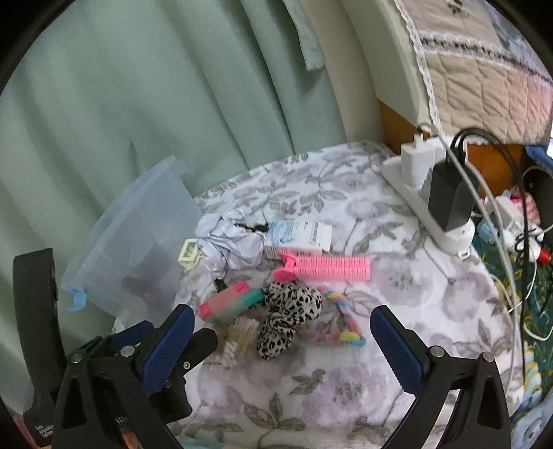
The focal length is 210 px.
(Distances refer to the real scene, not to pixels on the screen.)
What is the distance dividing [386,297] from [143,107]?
21.57 inches

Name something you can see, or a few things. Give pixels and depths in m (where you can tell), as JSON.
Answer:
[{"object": "pastel braided band", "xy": [342, 321]}, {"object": "leopard scrunchie", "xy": [287, 311], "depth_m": 0.178}, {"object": "pink hair roller clip", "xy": [328, 268], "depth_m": 0.212}, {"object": "clear plastic bin", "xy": [138, 249]}, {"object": "round pink-and-green case", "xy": [230, 301], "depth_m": 0.190}, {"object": "quilted headboard", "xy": [484, 69]}]

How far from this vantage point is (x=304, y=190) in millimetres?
363

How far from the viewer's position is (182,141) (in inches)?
15.94

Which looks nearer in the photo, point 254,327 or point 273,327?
point 273,327

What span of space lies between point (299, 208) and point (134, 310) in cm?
29.7

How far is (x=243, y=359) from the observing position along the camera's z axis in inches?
7.84

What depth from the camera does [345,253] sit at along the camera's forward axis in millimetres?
240

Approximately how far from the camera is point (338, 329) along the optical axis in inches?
7.26

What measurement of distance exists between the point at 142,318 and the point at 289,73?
1.585 feet

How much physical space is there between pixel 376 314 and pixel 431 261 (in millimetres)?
143

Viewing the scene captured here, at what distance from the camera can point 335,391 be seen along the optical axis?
0.474ft

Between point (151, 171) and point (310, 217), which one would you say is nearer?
point (310, 217)

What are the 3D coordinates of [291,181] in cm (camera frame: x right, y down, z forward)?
(2.4, -12.1, 40.3)

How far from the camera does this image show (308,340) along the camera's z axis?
18.9 cm

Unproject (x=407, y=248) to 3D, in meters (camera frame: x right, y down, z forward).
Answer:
(0.145, 0.005, 0.208)

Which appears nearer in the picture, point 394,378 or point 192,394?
point 394,378

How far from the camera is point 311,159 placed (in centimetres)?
43.6
